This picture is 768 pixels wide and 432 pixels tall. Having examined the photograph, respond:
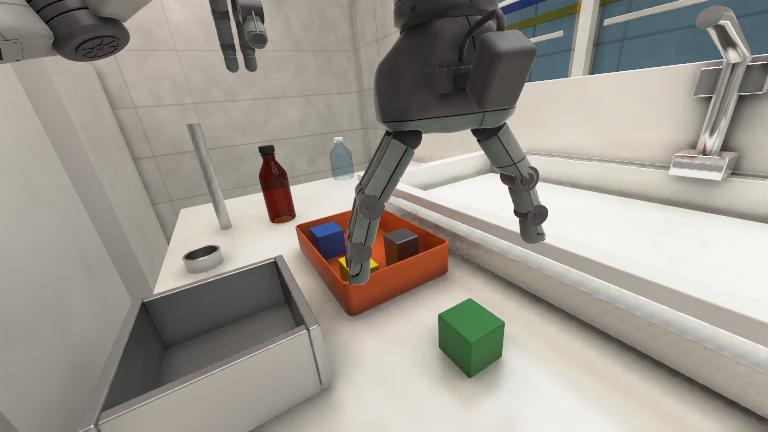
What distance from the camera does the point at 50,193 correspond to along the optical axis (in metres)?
0.848

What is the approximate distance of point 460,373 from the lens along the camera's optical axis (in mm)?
254

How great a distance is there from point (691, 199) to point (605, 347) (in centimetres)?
40.8

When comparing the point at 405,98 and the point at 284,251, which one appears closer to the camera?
the point at 405,98

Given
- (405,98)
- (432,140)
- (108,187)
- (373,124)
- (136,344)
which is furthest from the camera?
(373,124)

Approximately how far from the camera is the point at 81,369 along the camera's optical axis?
757 millimetres

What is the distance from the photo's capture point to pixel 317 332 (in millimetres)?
229

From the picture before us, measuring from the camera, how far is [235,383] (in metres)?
0.205

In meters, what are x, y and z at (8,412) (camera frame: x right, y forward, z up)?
(-0.712, 0.532, -0.373)

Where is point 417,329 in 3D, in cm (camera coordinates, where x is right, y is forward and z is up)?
(3.7, 30.8, -12.5)

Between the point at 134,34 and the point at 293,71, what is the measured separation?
0.895 metres

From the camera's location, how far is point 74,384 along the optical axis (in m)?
0.716

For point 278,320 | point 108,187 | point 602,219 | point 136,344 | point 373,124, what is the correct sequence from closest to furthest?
point 136,344 → point 278,320 → point 602,219 → point 108,187 → point 373,124

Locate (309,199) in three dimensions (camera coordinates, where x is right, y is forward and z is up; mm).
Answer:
(-212, 798, 47)

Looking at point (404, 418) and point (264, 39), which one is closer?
point (404, 418)

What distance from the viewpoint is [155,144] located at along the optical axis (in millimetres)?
1796

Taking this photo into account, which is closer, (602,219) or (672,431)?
(672,431)

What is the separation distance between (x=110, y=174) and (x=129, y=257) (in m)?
0.412

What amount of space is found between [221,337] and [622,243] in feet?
1.727

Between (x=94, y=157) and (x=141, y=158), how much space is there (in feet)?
1.991

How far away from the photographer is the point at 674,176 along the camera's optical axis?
0.489 m

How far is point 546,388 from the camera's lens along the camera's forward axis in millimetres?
235

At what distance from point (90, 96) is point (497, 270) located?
2026 mm
